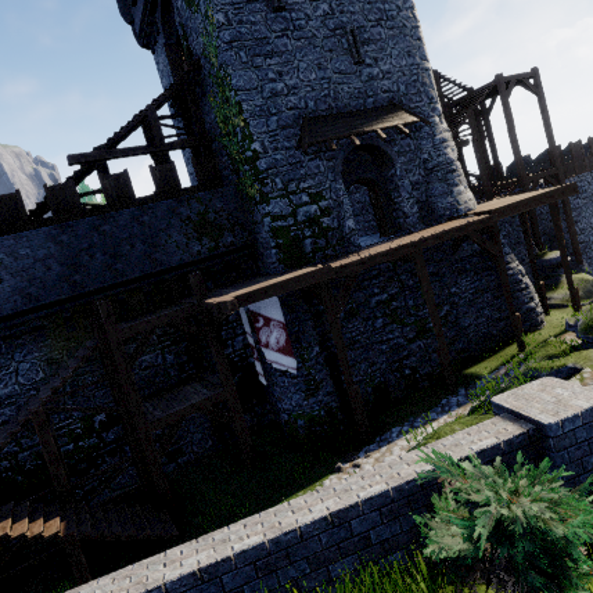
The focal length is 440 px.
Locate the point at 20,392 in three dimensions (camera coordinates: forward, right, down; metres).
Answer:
(14.95, -9.65, 3.33)

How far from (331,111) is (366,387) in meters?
11.2

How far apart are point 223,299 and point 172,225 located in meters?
5.78

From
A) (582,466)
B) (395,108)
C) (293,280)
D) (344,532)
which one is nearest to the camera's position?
(344,532)

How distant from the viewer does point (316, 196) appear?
1778 cm

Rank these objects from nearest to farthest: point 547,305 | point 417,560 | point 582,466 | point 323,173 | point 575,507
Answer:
point 575,507
point 417,560
point 582,466
point 323,173
point 547,305

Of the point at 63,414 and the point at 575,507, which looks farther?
the point at 63,414

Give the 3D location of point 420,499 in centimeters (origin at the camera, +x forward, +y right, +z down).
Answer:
(540, 141, 232)

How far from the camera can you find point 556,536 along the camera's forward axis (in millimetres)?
3577

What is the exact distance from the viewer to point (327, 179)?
1798cm

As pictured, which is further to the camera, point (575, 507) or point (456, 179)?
point (456, 179)

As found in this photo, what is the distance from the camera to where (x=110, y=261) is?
16.0 meters

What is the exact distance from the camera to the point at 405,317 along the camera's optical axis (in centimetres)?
1879

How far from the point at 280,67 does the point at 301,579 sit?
17.0 meters

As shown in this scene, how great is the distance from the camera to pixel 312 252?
17749 mm

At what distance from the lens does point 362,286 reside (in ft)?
59.5

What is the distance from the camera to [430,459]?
14.4 ft

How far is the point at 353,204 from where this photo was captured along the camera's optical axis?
25665 mm

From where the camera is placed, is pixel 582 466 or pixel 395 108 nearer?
pixel 582 466

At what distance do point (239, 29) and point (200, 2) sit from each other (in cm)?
189

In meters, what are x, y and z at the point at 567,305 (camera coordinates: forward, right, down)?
(24.53, 14.09, 0.37)

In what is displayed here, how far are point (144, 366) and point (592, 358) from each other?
14.3 metres

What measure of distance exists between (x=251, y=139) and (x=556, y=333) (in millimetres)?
15073
